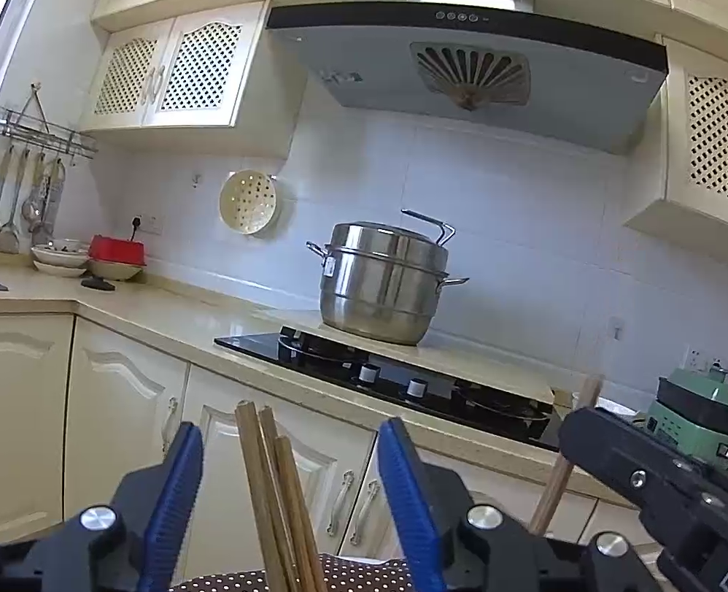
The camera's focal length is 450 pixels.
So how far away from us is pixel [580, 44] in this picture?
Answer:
69.9 cm.
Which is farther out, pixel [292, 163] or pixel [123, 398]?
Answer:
Pixel [292, 163].
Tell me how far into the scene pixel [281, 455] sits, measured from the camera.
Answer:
19.2 cm.
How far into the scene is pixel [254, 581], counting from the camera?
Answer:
34.7 cm.
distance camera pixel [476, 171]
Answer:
124.8 cm.
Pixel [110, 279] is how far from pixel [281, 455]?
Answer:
147.2 cm.
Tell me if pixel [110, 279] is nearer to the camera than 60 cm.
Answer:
No.
